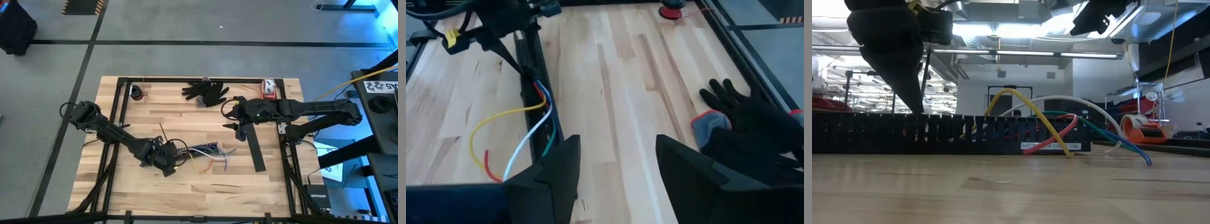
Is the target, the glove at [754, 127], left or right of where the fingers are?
right

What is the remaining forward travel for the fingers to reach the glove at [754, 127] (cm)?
22.6

